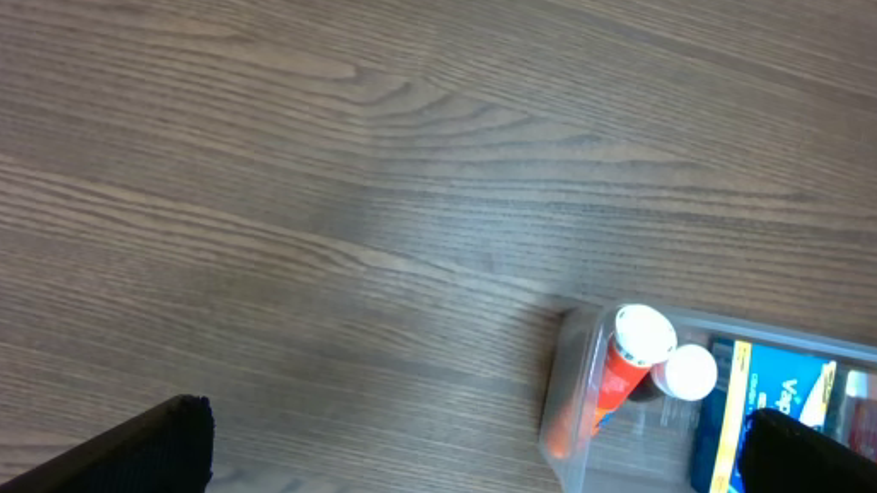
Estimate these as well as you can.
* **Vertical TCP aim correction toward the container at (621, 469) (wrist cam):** Down
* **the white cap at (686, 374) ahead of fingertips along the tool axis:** 16.0 centimeters
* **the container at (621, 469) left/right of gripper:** Right
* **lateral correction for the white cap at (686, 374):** Right
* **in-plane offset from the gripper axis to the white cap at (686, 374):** 11.3 centimeters right, then 12.6 centimeters down
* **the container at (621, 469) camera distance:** 40.3 centimeters
